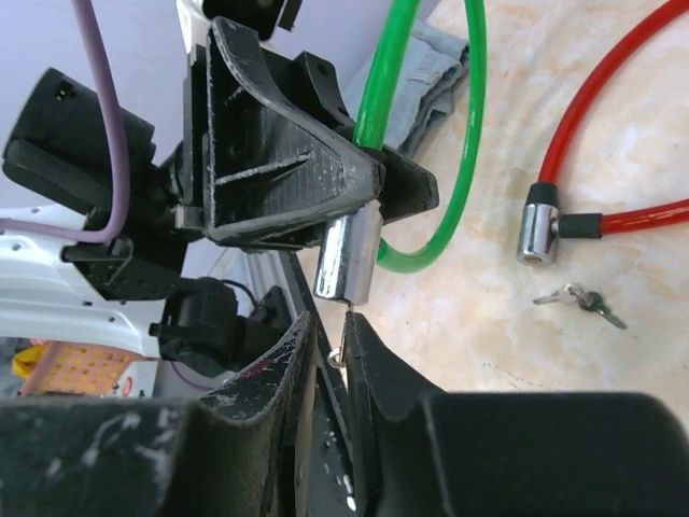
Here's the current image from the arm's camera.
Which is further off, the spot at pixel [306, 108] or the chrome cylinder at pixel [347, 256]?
spot at pixel [306, 108]

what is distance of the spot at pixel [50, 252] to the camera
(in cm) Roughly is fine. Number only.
30

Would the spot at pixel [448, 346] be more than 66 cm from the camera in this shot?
no

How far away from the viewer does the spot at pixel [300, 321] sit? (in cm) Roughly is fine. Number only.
13

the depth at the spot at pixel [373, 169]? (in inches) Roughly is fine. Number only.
5

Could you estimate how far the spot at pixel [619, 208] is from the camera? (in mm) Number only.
280

